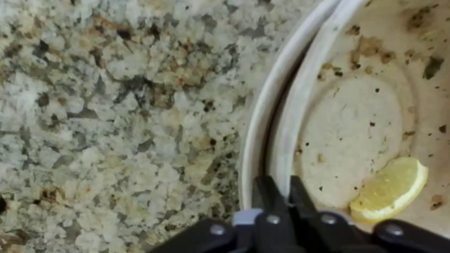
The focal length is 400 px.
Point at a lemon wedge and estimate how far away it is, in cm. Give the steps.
Position in the image: (389, 190)
Edges: (374, 175), (403, 208)
Span in the image = sqrt((403 - 374)^2 + (208 - 175)^2) = 44 px
Real span ≈ 2.9 cm
Depth = focal length * real span / span in the image = 400 * 2.9 / 44 = 26.4 cm
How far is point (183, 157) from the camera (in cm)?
26.2
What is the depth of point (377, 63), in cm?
24.3
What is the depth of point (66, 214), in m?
0.264
